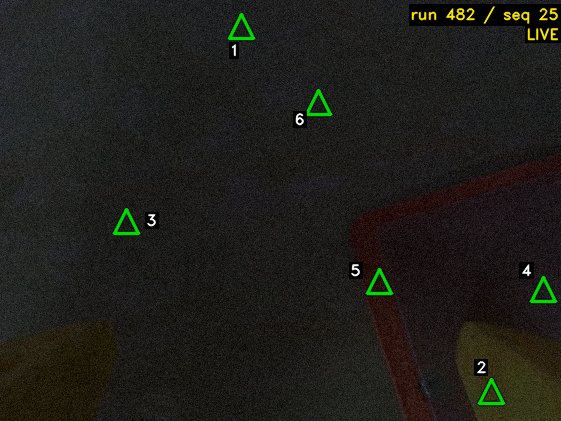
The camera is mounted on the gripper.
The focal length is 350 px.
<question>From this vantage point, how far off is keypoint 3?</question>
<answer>Somewhere near 10.8cm.</answer>
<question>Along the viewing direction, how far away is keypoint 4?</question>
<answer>Roughly 9.7cm from the viewpoint.</answer>
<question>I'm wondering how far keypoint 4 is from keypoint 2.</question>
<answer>About 3.6cm, straight-line.</answer>
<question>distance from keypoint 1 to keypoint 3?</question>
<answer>Just about 7.3cm.</answer>
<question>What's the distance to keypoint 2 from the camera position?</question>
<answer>It's about 8.0cm away.</answer>
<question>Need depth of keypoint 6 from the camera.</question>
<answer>Estimated at 10.7cm.</answer>
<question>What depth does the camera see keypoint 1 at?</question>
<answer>Around 11.1cm.</answer>
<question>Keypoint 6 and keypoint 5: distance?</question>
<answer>My estimate is 5.8cm.</answer>
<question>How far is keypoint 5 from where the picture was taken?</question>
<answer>10.2cm.</answer>
